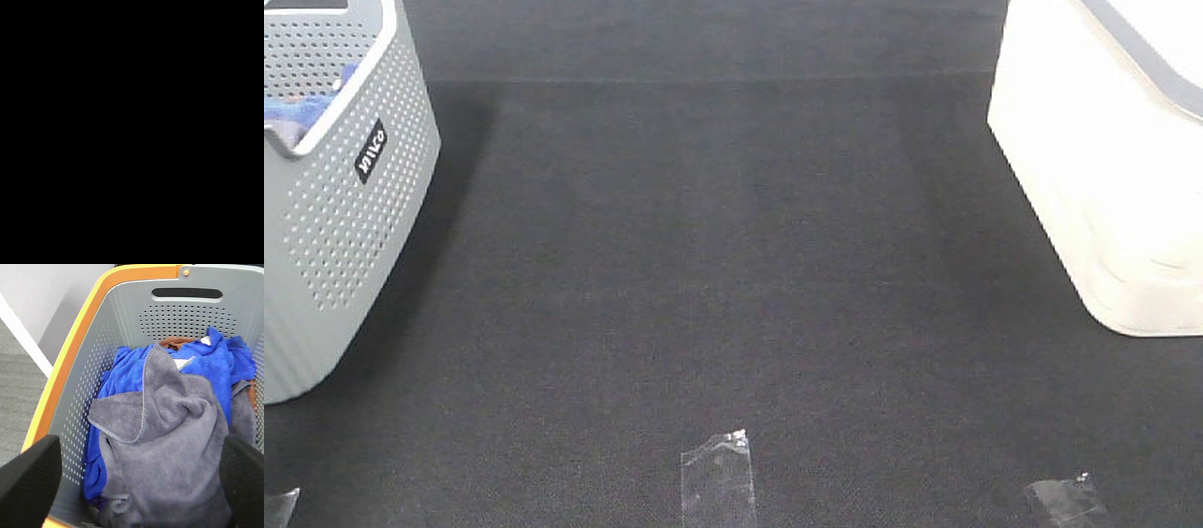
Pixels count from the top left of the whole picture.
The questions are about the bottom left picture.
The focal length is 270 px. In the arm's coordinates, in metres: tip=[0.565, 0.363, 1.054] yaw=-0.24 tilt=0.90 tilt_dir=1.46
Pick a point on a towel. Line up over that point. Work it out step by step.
Towel: at (170, 446)
Where the gripper would land: (166, 508)
Error right in the image ≈ 0.009 m
Error up in the image ≈ 0.069 m
Image right, in the arm's axes = (cos(yaw), sin(yaw)) = (cos(-0.24), sin(-0.24)) = (0.971, -0.238)
Image up, in the arm's axes = (-sin(yaw), cos(yaw)) = (0.238, 0.971)
Move = error right · image right + error up · image up = 0.009 · (0.971, -0.238) + 0.069 · (0.238, 0.971) = (0.025, 0.065) m
New position = tip + move = (0.565, 0.363) + (0.025, 0.065) = (0.590, 0.428) m
Length of the move = √(0.025² + 0.065²) = 0.070 m
Lined up before the move (within 0.02 m)? 0.070 ≥ 0.02, so no
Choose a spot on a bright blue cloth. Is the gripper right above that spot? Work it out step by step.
Bright blue cloth: at (209, 363)
Where the gripper would land: (166, 508)
Error right in the image ≈ 0.078 m
Error up in the image ≈ 0.226 m
Image right, in the arm's axes = (cos(yaw), sin(yaw)) = (cos(-0.24), sin(-0.24)) = (0.971, -0.238)
Image up, in the arm's axes = (-sin(yaw), cos(yaw)) = (0.238, 0.971)
Move = error right · image right + error up · image up = 0.078 · (0.971, -0.238) + 0.226 · (0.238, 0.971) = (0.130, 0.201) m
New position = tip + move = (0.565, 0.363) + (0.130, 0.201) = (0.695, 0.564) m
Length of the move = √(0.130² + 0.201²) = 0.239 m
Lined up (within 0.02 m)? 0.239 ≥ 0.02, so no
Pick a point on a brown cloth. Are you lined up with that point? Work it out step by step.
Brown cloth: at (173, 342)
Where the gripper would land: (166, 508)
Error right in the image ≈ 0.022 m
Error up in the image ≈ 0.294 m
Image right, in the arm's axes = (cos(yaw), sin(yaw)) = (cos(-0.24), sin(-0.24)) = (0.971, -0.238)
Image up, in the arm's axes = (-sin(yaw), cos(yaw)) = (0.238, 0.971)
Move = error right · image right + error up · image up = 0.022 · (0.971, -0.238) + 0.294 · (0.238, 0.971) = (0.091, 0.280) m
New position = tip + move = (0.565, 0.363) + (0.091, 0.280) = (0.656, 0.643) m
Length of the move = √(0.091² + 0.280²) = 0.294 m
Lined up (within 0.02 m)? 0.294 ≥ 0.02, so no
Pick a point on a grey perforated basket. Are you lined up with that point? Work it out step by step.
Grey perforated basket: at (187, 313)
Where the gripper would land: (166, 508)
Error right in the image ≈ 0.048 m
Error up in the image ≈ 0.312 m
Image right, in the arm's axes = (cos(yaw), sin(yaw)) = (cos(-0.24), sin(-0.24)) = (0.971, -0.238)
Image up, in the arm's axes = (-sin(yaw), cos(yaw)) = (0.238, 0.971)
Move = error right · image right + error up · image up = 0.048 · (0.971, -0.238) + 0.312 · (0.238, 0.971) = (0.121, 0.292) m
New position = tip + move = (0.565, 0.363) + (0.121, 0.292) = (0.686, 0.655) m
Length of the move = √(0.121² + 0.292²) = 0.316 m
Lined up (within 0.02 m)? 0.316 ≥ 0.02, so no
